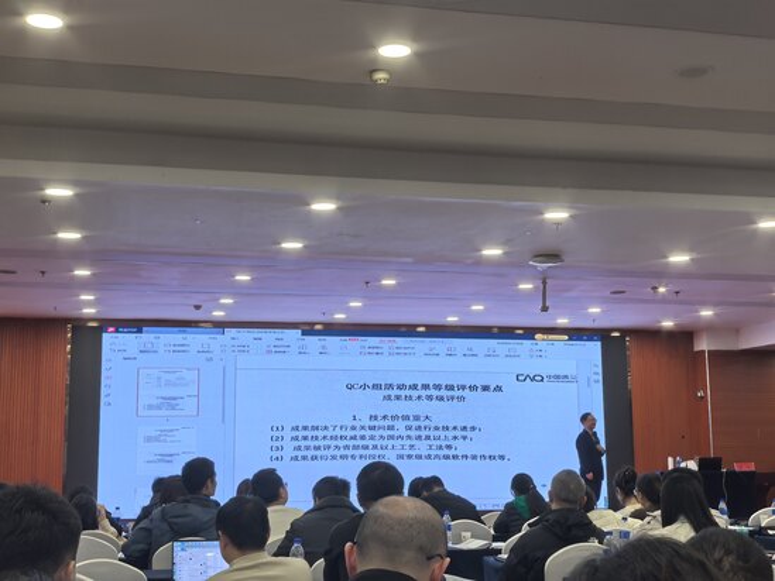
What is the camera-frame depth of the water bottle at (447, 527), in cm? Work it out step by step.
Edge pixels: (445, 511), (451, 543)
Actual span across the line of sight ≈ 22.9 cm
Span in the image = sqrt((451 - 445)^2 + (543 - 511)^2) = 33 px
Focal length ≈ 1100 px
Depth = focal length * actual span / span in the image = 1100 * 22.9 / 33 = 763.3 cm
